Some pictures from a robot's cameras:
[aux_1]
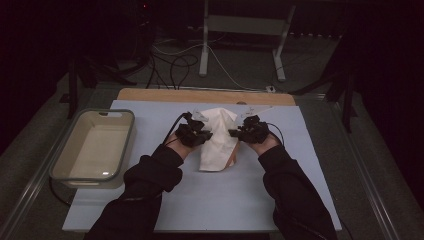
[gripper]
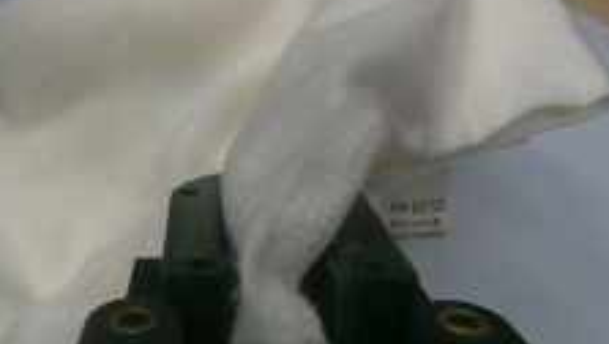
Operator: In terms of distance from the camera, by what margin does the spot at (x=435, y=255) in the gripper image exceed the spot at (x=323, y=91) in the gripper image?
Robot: Approx. 117mm.
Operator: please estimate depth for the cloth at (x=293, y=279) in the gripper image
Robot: Approx. 87mm.
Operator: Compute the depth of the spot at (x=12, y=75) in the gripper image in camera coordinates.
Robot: Approx. 110mm.
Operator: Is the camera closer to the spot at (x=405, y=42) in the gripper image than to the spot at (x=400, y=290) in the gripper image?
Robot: No.
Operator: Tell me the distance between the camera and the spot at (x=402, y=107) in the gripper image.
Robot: Approx. 103mm.
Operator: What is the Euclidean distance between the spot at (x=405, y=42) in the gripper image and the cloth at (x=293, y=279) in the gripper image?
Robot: Approx. 46mm.
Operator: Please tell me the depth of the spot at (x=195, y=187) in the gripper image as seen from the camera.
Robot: Approx. 99mm.
